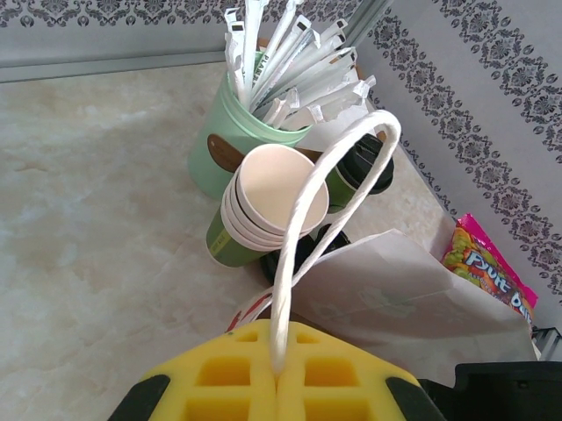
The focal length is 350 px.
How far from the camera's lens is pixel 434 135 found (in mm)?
713

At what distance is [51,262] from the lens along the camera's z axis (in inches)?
13.29

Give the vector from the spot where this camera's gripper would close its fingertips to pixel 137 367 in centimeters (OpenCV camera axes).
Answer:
(-13.5, 11.6, 23.9)

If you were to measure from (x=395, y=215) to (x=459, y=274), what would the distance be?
0.136m

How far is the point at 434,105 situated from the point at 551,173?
0.239 metres

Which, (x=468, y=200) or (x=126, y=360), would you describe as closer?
(x=126, y=360)

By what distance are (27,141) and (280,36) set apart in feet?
0.977

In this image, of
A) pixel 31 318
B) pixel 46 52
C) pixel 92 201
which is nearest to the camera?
pixel 31 318

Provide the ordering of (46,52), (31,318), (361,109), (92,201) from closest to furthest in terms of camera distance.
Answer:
(31,318), (92,201), (46,52), (361,109)

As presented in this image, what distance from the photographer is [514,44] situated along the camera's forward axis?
0.563 meters

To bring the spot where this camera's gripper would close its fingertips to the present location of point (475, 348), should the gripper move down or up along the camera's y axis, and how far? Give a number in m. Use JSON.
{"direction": "down", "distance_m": 0.051}

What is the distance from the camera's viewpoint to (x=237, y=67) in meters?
0.278

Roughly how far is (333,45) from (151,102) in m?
0.258

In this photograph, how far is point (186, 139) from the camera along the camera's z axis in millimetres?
470

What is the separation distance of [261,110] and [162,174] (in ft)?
0.480

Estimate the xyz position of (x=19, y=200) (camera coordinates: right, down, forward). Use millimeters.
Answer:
(-260, -13, 348)

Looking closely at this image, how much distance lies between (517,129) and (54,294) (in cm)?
72.7

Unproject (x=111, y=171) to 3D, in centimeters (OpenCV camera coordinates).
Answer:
(-19.2, -4.9, 40.4)

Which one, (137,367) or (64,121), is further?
(64,121)

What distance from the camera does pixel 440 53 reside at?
0.651 metres

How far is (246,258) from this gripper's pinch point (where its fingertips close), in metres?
0.284

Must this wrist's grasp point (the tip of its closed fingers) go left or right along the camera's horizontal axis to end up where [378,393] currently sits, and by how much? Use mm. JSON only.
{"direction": "right", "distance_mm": 17}

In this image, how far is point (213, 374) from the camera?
0.073 metres

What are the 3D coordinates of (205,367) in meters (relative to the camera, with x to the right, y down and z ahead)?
(-0.014, 0.031, 0.070)

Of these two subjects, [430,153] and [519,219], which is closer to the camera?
[519,219]

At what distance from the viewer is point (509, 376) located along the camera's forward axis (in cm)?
14.4

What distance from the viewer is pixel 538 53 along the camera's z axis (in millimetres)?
544
